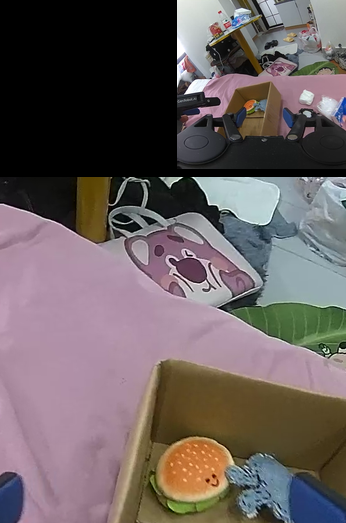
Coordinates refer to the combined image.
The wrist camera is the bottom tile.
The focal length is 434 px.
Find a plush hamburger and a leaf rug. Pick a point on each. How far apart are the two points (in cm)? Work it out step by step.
Plush hamburger: pixel (193, 475), depth ≈ 28.2 cm
Leaf rug: pixel (342, 340), depth ≈ 107.0 cm
Offset across the image ≈ 49.1 cm
Depth offset = 107.0 - 28.2 = 78.8 cm
Distance = √(offset across the image² + depth offset²) = √(49.1² + 78.8²) = 92.8 cm
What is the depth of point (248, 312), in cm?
106.1
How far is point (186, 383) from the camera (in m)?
0.280
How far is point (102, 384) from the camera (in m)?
0.359
